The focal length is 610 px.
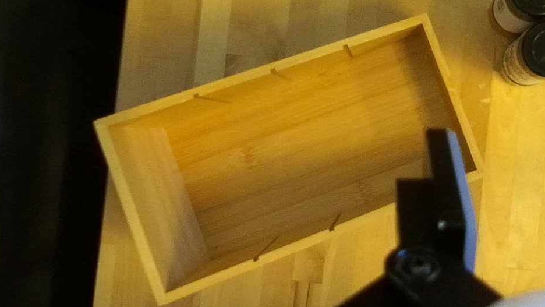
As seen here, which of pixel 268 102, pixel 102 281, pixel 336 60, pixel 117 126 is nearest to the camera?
pixel 117 126

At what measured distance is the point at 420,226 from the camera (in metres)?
0.12

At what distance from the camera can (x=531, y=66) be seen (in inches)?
16.97

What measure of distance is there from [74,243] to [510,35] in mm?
605

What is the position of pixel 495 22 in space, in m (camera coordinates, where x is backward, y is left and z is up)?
(-0.544, -0.209, 0.123)

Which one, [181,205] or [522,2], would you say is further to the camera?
[181,205]

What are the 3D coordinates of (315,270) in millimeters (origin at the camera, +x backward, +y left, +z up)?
(-586, -42, -109)

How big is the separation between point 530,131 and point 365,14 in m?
0.19

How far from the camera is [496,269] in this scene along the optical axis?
552 millimetres

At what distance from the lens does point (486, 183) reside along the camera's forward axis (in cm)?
55.1

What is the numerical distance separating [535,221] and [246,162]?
0.904ft

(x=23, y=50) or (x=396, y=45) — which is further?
(x=23, y=50)

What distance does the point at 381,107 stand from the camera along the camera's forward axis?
55.9cm

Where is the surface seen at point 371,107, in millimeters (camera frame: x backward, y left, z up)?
(-561, -92, 43)

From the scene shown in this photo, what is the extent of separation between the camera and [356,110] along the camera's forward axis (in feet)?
1.85

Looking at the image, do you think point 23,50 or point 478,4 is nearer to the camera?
point 478,4

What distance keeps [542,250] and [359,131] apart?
203 mm

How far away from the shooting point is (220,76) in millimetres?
598

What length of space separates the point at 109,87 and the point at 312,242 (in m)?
0.51

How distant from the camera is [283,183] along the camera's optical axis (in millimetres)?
580

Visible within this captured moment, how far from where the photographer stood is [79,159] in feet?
2.76

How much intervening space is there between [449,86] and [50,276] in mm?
558

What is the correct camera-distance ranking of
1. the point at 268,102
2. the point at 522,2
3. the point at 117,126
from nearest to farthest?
the point at 522,2 < the point at 117,126 < the point at 268,102
